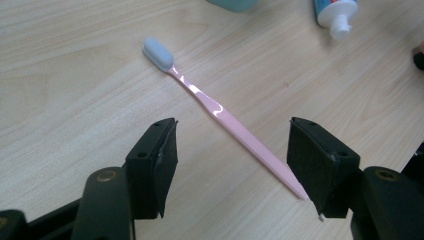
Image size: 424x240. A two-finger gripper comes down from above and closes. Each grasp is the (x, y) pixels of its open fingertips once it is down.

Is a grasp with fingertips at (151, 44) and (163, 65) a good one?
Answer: No

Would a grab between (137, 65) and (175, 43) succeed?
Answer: Yes

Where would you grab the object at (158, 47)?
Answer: [[137, 65], [175, 45]]

